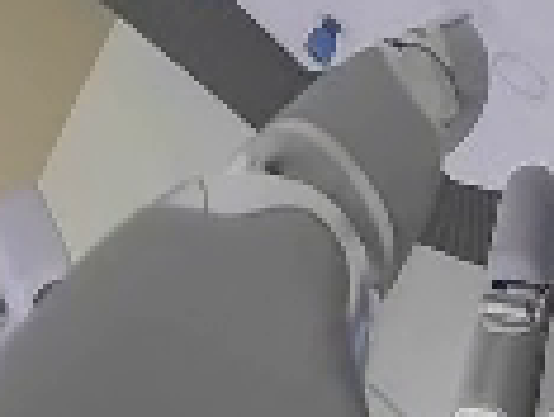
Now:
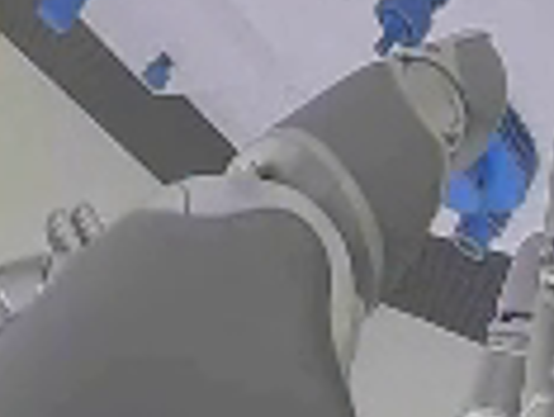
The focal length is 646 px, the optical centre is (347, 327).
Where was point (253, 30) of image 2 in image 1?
out of view
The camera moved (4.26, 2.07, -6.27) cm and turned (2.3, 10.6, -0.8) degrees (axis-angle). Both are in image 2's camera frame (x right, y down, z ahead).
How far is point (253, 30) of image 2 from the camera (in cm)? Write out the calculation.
Same point in image 1: out of view, so can't triangulate
Estimated depth ≈ 25.3 cm
